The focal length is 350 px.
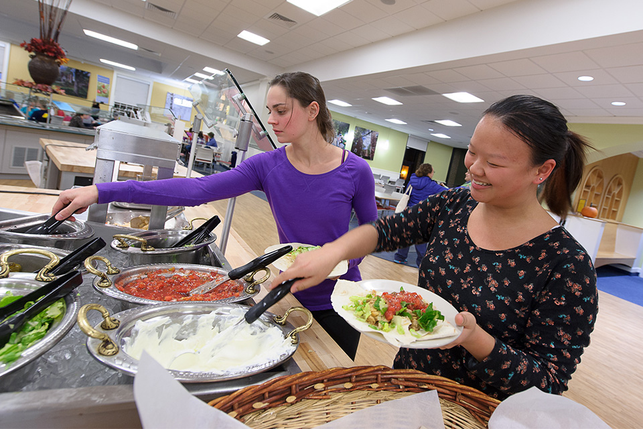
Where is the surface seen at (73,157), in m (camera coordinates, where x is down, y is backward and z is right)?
(-0.57, -3.58, -2.52)

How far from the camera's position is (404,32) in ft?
19.5

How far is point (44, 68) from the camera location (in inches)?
161

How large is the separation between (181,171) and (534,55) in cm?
450

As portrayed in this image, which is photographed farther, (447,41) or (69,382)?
(447,41)

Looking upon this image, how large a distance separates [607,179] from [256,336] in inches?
503

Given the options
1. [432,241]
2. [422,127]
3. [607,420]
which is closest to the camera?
[432,241]

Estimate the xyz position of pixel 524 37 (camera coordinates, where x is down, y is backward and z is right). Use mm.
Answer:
(-2120, -4227, 2433)

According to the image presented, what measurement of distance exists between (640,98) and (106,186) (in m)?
7.15

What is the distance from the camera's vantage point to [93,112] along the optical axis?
7719mm

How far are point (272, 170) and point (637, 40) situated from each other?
4305 mm

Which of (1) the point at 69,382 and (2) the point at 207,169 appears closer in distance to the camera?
(1) the point at 69,382

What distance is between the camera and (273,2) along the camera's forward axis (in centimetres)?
567

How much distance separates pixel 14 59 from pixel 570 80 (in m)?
18.9

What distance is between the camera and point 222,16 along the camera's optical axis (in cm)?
694

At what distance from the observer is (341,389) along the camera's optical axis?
678 millimetres

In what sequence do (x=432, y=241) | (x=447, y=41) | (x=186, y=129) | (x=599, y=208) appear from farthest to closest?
(x=186, y=129), (x=599, y=208), (x=447, y=41), (x=432, y=241)

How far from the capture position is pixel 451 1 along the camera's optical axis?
175 inches

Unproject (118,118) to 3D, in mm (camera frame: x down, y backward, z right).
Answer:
(-2024, -7488, -4311)

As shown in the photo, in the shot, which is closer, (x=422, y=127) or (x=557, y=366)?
(x=557, y=366)

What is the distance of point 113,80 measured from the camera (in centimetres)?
1675

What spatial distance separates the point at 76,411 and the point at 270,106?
115cm

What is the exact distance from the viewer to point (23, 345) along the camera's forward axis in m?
0.64
